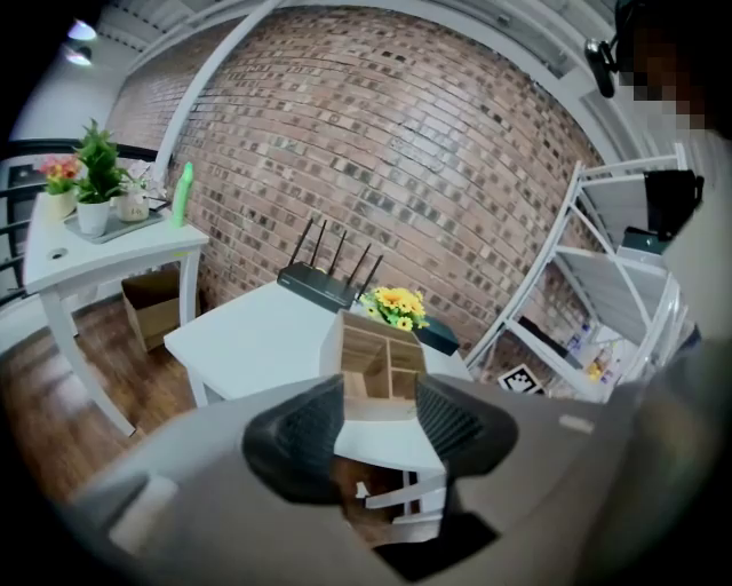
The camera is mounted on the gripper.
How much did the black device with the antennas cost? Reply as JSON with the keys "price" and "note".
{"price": null, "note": "The photo does not show what the device cost, so I can't tell."}

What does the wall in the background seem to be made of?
Brick.

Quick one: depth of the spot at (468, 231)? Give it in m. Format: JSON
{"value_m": 0.643}

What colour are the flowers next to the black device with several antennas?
The flowers are yellow.

